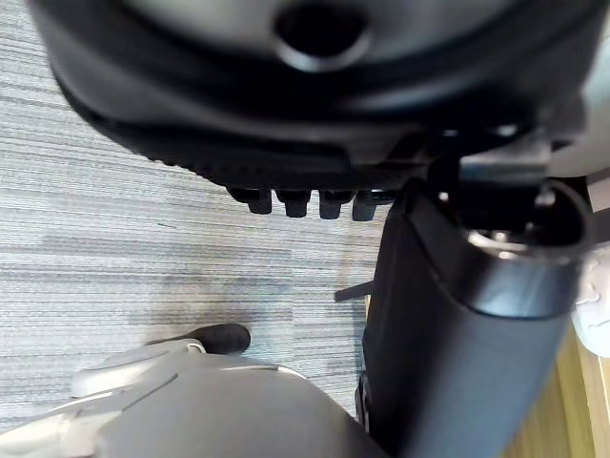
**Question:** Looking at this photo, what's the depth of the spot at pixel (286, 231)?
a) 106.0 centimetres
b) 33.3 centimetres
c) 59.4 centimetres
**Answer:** c) 59.4 centimetres

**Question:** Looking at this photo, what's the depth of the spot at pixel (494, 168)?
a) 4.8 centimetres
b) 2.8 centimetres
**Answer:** a) 4.8 centimetres

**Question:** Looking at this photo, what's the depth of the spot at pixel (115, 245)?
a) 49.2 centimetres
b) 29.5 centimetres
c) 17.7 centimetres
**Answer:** a) 49.2 centimetres

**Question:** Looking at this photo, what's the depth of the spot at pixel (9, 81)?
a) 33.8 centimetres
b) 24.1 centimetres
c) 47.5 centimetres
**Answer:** c) 47.5 centimetres

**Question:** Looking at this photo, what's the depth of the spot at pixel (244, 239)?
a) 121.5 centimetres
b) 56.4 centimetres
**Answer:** b) 56.4 centimetres

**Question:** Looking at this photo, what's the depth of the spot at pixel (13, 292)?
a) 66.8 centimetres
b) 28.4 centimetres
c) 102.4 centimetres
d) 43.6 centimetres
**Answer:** d) 43.6 centimetres

